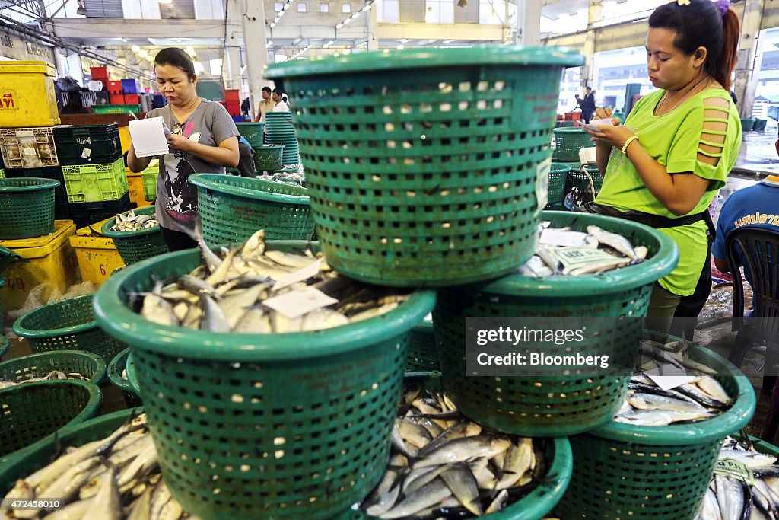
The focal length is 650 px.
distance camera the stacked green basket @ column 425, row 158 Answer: About 3.9 feet
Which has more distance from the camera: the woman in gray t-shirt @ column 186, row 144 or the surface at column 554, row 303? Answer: The woman in gray t-shirt @ column 186, row 144
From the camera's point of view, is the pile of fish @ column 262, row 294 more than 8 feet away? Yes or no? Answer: No
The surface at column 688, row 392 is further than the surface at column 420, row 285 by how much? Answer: About 1.6 feet
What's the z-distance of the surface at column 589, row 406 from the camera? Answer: About 4.8 feet
